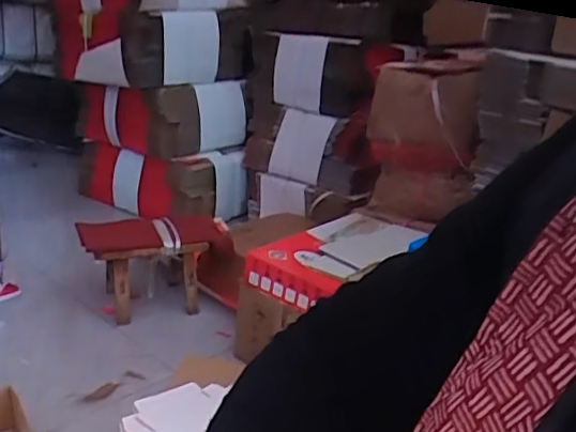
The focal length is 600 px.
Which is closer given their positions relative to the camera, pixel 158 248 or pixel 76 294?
pixel 158 248

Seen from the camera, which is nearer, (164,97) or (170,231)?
(170,231)

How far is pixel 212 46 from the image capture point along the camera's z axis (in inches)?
85.77

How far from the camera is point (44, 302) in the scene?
1574 millimetres

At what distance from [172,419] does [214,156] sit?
1.15 m

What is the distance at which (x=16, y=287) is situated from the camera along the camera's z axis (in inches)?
62.29

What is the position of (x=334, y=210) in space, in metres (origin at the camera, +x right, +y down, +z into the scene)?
(0.144, -0.018, 1.862)

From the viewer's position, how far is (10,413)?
108.8cm

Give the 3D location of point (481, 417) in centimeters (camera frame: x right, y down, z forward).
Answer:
(7.2, 7.5, 22.3)

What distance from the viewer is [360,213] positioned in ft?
5.15

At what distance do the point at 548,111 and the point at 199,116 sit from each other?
106.2cm

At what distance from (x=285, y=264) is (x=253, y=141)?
30.16 inches

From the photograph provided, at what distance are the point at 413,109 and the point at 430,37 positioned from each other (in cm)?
56.4

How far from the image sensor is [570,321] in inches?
8.05

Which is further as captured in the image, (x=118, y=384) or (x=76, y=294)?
(x=76, y=294)

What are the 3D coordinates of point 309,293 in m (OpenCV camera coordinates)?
(0.044, 0.155, 1.200)

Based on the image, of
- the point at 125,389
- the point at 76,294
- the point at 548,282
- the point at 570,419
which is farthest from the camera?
the point at 76,294

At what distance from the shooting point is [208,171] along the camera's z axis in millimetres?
1997

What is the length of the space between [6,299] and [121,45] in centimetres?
75.7

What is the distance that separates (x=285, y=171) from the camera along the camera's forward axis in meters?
1.91

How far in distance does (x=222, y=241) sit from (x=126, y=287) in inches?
10.47

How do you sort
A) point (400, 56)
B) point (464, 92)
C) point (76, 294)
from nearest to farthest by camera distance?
point (464, 92) → point (76, 294) → point (400, 56)

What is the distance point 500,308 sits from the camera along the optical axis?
9.44 inches
